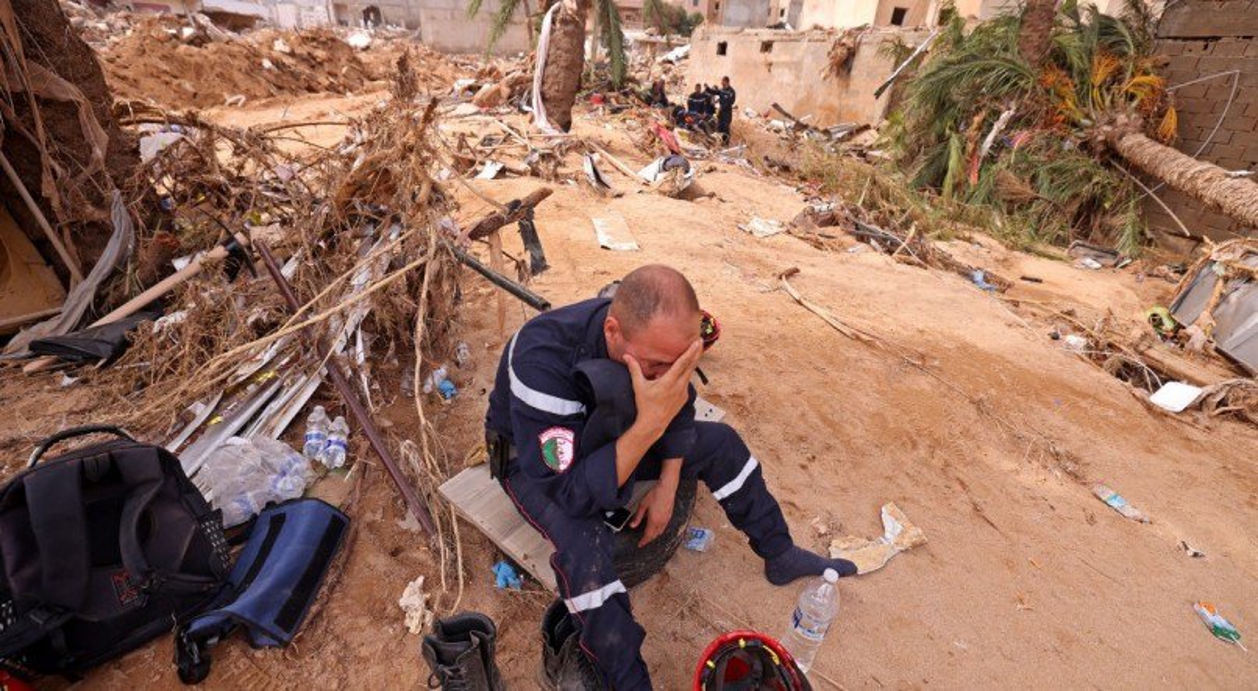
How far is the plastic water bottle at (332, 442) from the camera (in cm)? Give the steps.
Edges: (342, 416), (330, 470)
Actual size ≈ 28.7 cm
Size in pixels = √((342 - 330)² + (470 - 416)²) = 55 px
Focal length ≈ 540 px
Depth = focal length × actual size / size in pixels = 540 × 28.7 / 55 = 281.8 cm
